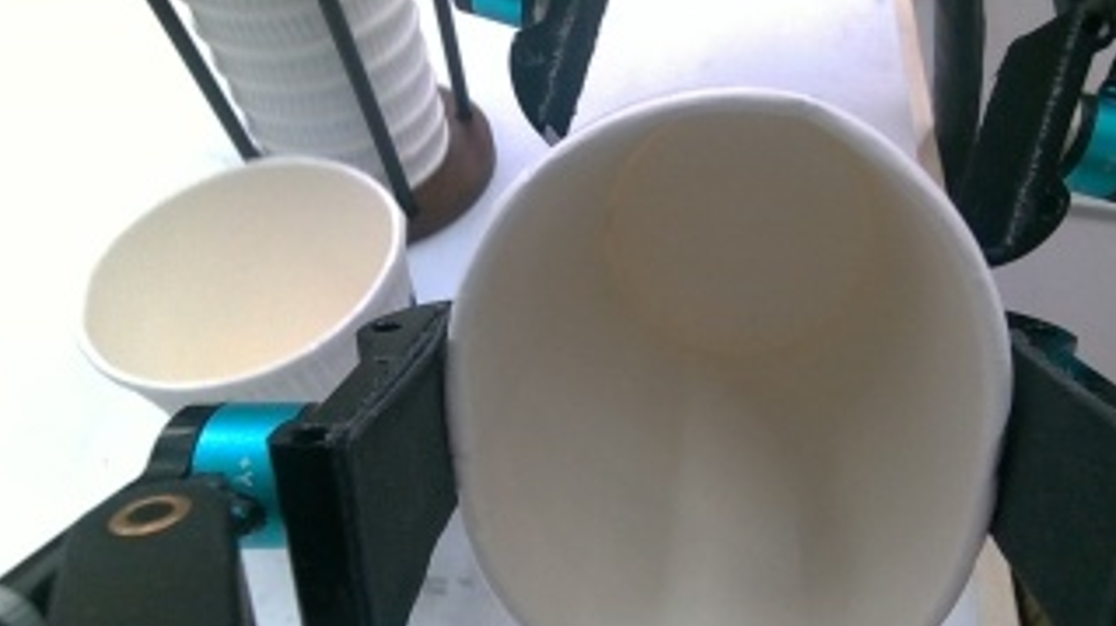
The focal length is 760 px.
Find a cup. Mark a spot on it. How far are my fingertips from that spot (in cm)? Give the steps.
Where the fingertips would meet: pixel (701, 395), depth: about 11.4 cm
Cup: pixel (729, 400), depth: about 14.4 cm
Forward = object depth - fingertip depth = 14.4 - 11.4 = 3.0 cm
Right of the fingertips: about 0.8 cm
Down from the fingertips: about 0.3 cm
Straight-line distance = sqrt(forward^2 + right^2 + down^2) = sqrt(3.0^2 + 0.8^2 + 0.3^2) = 3.1 cm
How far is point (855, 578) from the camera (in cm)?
9.8
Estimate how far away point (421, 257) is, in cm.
31.4
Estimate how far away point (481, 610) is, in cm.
22.8
